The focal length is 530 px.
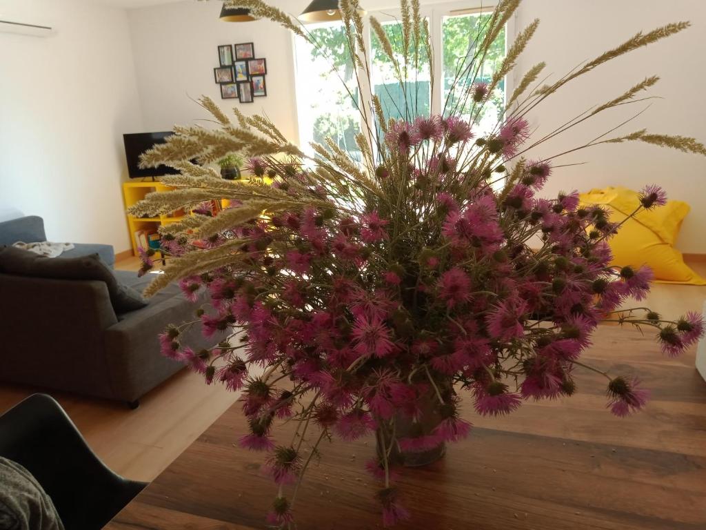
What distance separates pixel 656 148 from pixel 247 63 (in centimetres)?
389

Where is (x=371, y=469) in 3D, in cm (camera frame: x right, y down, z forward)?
(2, 25, 65)

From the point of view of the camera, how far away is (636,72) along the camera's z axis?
4254 millimetres

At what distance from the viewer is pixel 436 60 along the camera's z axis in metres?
4.75

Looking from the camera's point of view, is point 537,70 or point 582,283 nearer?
point 582,283

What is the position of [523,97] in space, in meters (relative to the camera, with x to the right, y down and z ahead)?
(1.25, -1.22, 3.85)

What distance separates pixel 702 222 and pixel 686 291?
87cm

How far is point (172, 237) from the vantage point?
811mm

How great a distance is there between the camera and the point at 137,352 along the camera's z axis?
2557mm

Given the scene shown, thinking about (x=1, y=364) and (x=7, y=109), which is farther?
(x=7, y=109)

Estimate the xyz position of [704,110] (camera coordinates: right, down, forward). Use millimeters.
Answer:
(2767, -1212, 4137)

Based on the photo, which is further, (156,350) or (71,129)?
(71,129)

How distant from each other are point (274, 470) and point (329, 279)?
0.88 feet

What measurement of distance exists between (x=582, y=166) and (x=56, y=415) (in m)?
4.45

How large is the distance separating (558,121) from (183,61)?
3.88m

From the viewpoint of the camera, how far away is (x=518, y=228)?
0.78 m

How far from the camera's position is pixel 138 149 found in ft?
18.0

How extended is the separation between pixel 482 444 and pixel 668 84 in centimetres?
435

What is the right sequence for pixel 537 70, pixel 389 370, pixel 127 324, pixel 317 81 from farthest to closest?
pixel 317 81, pixel 127 324, pixel 537 70, pixel 389 370

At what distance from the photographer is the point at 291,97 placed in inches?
209

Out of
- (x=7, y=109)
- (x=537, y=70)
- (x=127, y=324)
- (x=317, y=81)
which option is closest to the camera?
(x=537, y=70)

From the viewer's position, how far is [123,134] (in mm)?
5633

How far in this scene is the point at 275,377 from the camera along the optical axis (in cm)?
133
